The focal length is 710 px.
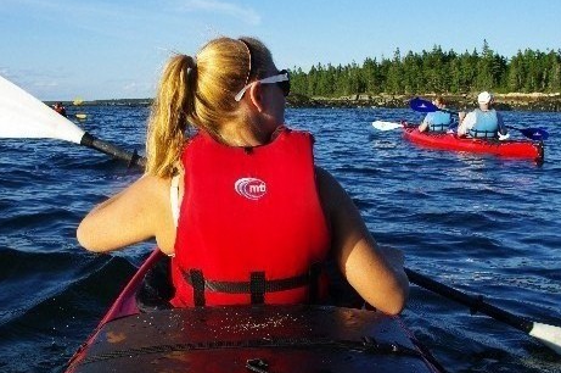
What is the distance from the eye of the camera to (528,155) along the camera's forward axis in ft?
54.2

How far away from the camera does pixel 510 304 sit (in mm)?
6163

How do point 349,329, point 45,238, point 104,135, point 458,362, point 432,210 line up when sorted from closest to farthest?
point 349,329, point 458,362, point 45,238, point 432,210, point 104,135

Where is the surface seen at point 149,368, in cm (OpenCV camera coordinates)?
(-40, 56, 214)

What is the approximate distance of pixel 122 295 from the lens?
361 centimetres

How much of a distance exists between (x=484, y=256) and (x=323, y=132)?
2634cm

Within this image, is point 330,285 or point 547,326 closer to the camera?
point 330,285

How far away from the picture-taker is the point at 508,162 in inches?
662

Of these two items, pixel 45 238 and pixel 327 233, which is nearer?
pixel 327 233

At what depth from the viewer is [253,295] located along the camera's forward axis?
2.64 metres

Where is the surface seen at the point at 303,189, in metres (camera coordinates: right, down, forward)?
(0.08, 0.01, 2.52)

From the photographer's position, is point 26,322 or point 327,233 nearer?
point 327,233

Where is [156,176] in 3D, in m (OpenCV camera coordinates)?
(-0.47, -0.04, 2.67)

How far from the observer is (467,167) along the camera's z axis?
51.8 feet

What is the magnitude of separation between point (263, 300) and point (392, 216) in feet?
24.7

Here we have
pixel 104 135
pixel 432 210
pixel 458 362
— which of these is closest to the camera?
pixel 458 362

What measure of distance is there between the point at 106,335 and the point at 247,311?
0.51m

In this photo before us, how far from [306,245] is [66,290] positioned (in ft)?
13.0

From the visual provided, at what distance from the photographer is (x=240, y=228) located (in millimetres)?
2500

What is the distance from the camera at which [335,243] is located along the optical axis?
2643 mm

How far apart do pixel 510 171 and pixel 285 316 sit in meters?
13.6

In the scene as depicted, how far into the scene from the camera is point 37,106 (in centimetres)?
583

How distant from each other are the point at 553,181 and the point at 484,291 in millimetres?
8289
